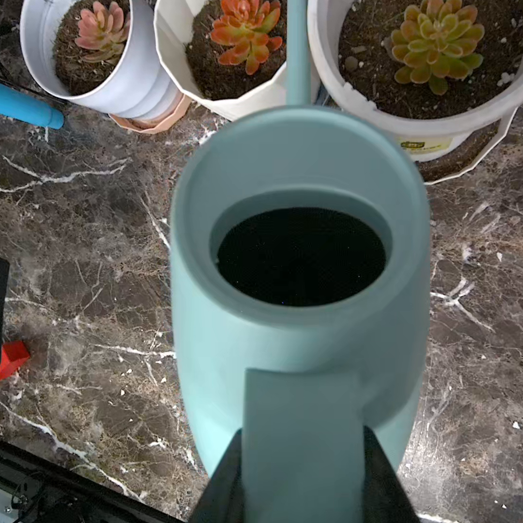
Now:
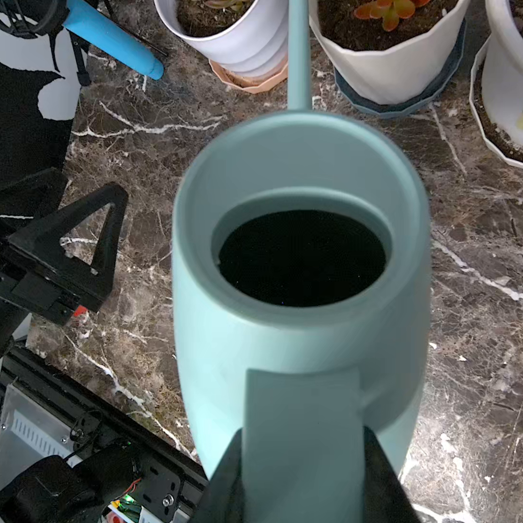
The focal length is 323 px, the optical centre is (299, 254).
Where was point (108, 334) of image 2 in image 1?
[41, 391]
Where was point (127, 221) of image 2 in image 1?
[46, 274]
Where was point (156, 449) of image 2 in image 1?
[104, 499]
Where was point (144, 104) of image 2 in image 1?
[48, 154]
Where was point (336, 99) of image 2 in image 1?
hidden
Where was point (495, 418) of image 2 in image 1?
hidden
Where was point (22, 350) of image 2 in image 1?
out of view
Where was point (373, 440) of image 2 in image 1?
on the gripper
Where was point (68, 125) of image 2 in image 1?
out of view
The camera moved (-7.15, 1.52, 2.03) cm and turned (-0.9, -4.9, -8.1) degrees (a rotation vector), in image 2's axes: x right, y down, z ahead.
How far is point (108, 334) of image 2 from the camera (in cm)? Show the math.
In image 1: (41, 391)
Lens distortion: small, but non-square pixels can throw off triangulation
Depth: about 49.8 cm
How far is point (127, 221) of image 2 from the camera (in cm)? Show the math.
In image 1: (46, 274)
Lens distortion: small
Corrected for the turn = (46, 274) rotated by (0.9, 4.9, 8.1) degrees = (88, 236)
Shift in x = 88 - 127 = -39 px
Pixels from centre = 88 - 299 = -211 px
Depth = (focal length * move right - pixels from centre * move ahead) / shift = (323 * (-7.15) - (-211) * 2.03) / (-39) = (-2309.45 - (-428.33)) / (-39) = -1881.12 / (-39) = 48.2 cm
